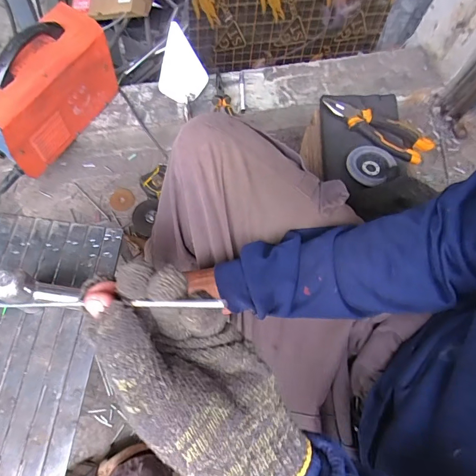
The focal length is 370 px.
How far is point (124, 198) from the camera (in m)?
0.956
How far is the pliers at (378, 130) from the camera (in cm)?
64.3
